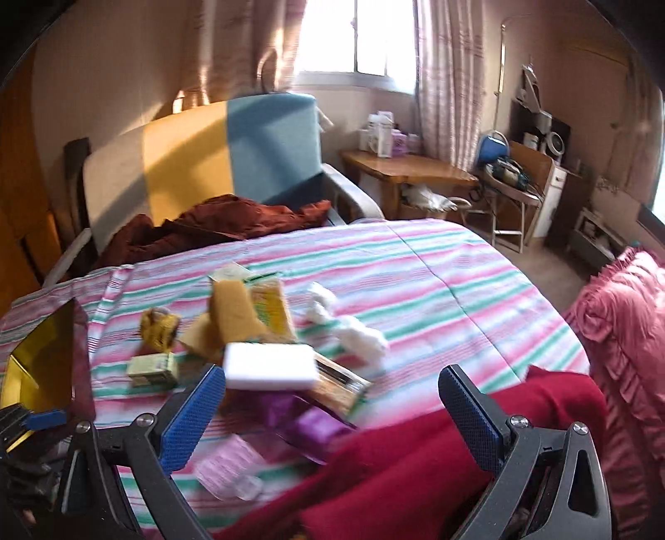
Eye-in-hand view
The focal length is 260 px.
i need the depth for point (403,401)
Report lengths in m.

0.273

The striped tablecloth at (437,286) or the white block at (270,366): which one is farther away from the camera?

striped tablecloth

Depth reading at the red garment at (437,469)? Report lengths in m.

0.127

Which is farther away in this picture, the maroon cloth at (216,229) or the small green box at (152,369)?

maroon cloth

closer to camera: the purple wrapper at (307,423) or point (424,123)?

purple wrapper at (307,423)

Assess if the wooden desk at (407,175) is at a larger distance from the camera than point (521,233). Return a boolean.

False

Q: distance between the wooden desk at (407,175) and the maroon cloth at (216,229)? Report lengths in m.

0.730

